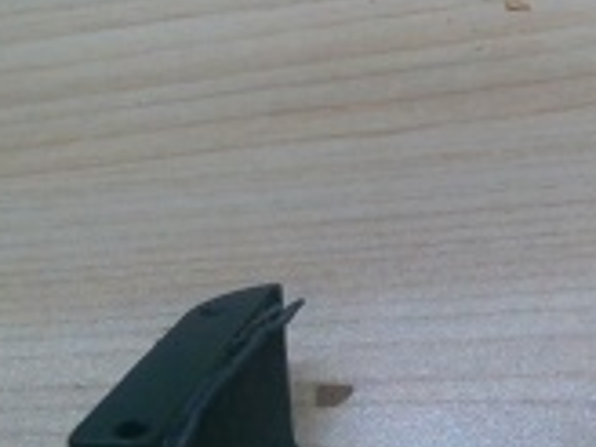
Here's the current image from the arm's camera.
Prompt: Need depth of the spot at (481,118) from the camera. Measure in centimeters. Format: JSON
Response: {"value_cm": 13.2}

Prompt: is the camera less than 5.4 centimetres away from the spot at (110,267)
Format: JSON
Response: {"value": false}

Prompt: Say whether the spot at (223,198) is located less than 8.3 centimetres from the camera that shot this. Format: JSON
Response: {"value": false}

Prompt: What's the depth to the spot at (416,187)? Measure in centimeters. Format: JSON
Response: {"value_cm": 12.7}

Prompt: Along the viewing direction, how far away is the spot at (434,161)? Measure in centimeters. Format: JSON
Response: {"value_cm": 12.9}

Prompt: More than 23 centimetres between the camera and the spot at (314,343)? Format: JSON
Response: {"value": false}

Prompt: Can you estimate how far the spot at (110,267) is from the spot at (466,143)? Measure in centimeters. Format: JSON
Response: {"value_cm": 5.9}

